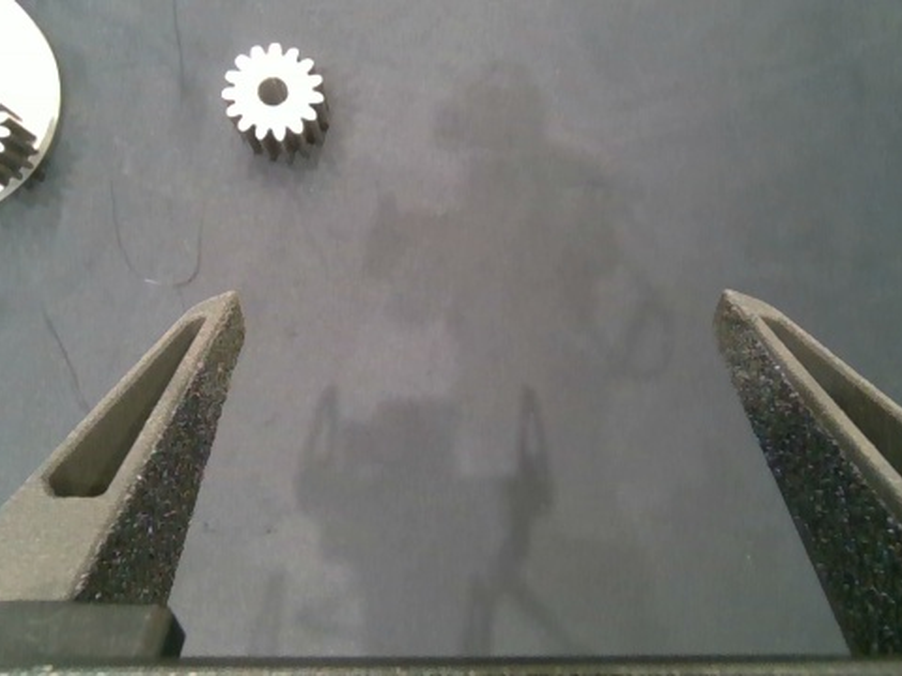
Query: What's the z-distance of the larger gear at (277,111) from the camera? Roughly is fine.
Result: 30 cm
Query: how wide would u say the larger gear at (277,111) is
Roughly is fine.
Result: 5 cm
